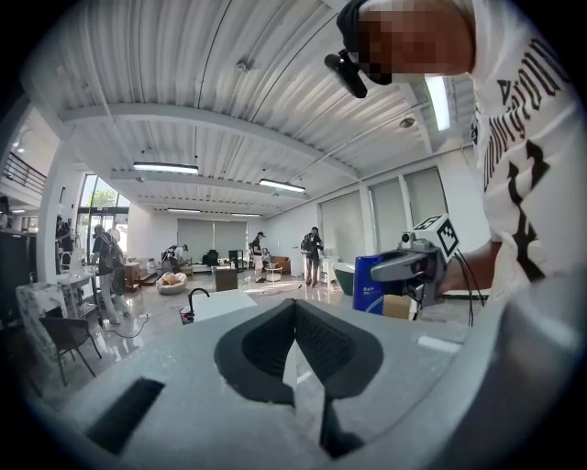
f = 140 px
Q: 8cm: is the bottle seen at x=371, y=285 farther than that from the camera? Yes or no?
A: Yes.
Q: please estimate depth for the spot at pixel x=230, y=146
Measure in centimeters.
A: The spot at pixel x=230, y=146 lies at roughly 203.5cm from the camera.
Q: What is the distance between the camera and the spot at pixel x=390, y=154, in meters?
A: Seen from the camera, the spot at pixel x=390, y=154 lies at a depth of 2.310m.
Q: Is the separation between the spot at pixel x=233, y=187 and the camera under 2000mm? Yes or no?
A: No.
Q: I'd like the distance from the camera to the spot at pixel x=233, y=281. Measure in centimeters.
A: The camera sees the spot at pixel x=233, y=281 at a depth of 280.1cm.
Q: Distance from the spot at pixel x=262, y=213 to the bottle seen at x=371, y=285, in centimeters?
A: distance from the bottle seen at x=371, y=285 to the spot at pixel x=262, y=213 is roughly 565.2cm
